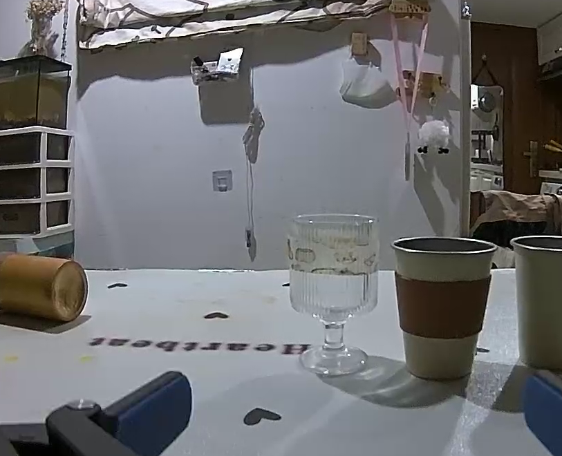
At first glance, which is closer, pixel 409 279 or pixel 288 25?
pixel 409 279

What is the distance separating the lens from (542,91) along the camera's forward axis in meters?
3.225

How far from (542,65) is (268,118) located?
266.1 centimetres

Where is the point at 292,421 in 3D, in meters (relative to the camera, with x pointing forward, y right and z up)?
(0.322, 0.005, -0.126)

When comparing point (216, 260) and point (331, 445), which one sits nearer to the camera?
point (331, 445)

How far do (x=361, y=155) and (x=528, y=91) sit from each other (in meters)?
2.520

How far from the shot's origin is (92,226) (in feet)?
4.837

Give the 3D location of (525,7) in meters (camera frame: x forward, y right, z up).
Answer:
(2.780, 1.487, 1.423)

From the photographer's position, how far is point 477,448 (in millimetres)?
269

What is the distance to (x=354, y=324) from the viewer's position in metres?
0.530

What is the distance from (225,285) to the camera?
0.714 meters

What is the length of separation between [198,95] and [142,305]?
35.62 inches

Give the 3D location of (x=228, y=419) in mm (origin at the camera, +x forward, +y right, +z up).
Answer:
(329, -38, -127)

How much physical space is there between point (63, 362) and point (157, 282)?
0.313 m

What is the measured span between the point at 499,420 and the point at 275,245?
1138 millimetres

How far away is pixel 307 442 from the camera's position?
29.4 centimetres

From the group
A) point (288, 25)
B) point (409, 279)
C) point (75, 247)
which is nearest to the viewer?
point (409, 279)

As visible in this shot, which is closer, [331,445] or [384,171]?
[331,445]

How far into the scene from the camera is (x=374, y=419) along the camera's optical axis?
320 millimetres

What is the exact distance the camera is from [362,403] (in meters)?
0.344

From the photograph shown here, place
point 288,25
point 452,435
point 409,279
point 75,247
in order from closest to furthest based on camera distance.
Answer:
point 452,435, point 409,279, point 288,25, point 75,247

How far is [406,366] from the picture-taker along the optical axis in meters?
0.399

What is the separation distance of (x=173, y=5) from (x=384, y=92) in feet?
2.104
